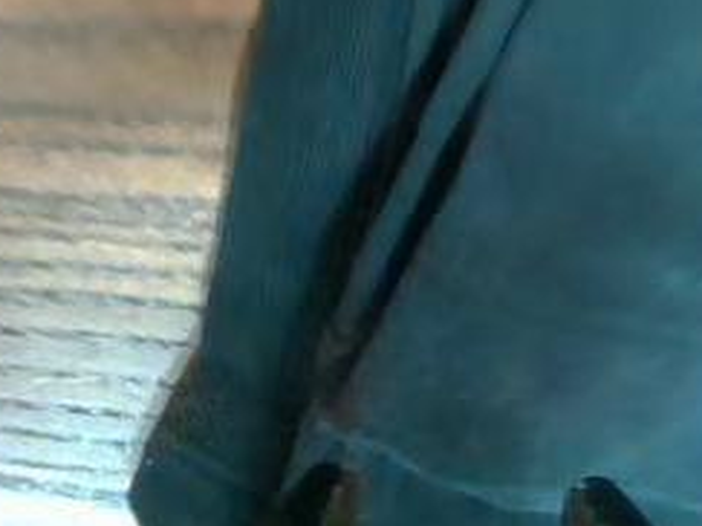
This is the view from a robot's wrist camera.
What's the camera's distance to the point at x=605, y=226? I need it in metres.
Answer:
0.125 m.
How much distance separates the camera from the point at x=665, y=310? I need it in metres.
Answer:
0.130 m.
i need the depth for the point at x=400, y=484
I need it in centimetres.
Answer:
13.8 cm.
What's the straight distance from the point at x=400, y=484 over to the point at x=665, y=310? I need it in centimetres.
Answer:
4.5 cm.
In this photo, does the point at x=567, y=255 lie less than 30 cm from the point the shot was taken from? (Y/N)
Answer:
Y.
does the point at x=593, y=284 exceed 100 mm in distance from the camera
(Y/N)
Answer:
Y.
